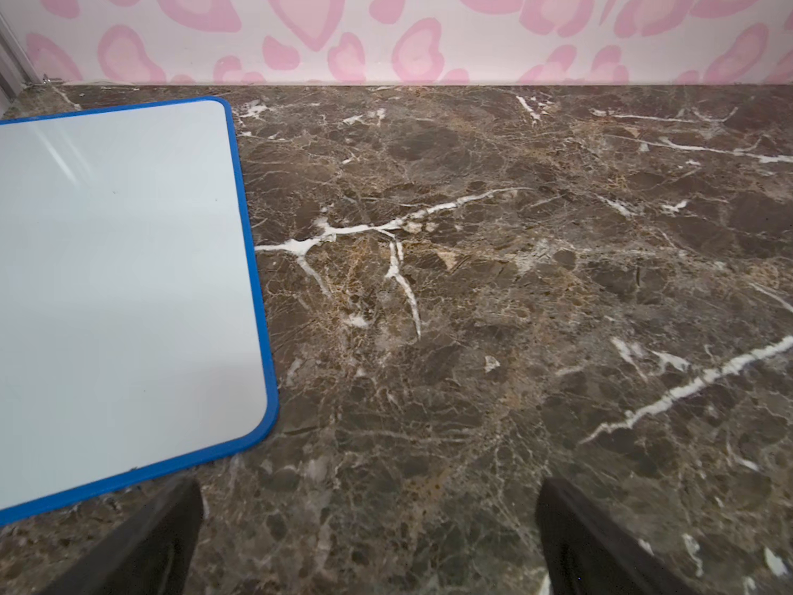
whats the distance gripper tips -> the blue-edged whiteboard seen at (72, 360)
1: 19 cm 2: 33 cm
1
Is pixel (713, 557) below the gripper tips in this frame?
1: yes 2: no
1
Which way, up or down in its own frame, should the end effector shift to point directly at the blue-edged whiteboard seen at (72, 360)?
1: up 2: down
2
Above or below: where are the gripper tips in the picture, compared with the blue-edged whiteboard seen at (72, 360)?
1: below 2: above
1
